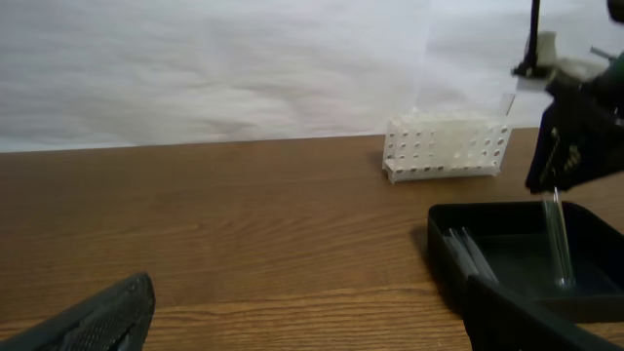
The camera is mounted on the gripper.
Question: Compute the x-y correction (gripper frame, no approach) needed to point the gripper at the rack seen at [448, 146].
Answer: 0.188 m to the right; 0.096 m down

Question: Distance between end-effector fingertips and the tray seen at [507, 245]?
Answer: 0.356 m

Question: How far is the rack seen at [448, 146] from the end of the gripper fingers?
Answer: 0.436 m

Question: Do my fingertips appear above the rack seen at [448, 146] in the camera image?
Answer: no

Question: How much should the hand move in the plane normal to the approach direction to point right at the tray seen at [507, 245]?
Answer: 0.218 m to the right; 0.158 m down

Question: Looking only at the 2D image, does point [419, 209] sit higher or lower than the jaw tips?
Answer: higher

